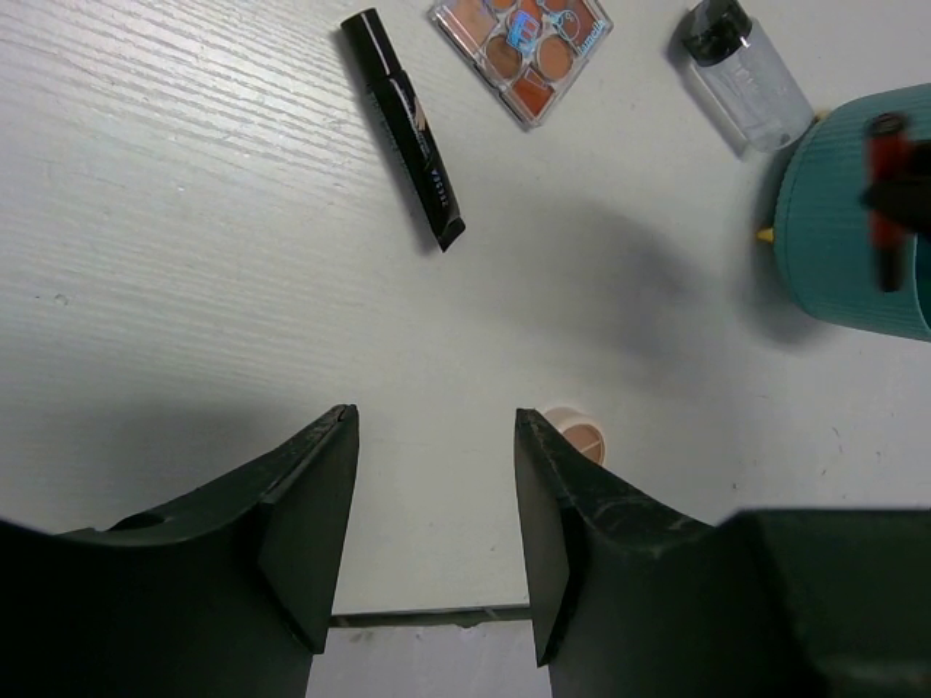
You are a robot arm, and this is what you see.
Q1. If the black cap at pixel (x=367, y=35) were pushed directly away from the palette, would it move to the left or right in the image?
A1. Left

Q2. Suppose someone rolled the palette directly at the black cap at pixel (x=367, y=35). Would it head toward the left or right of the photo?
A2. Left

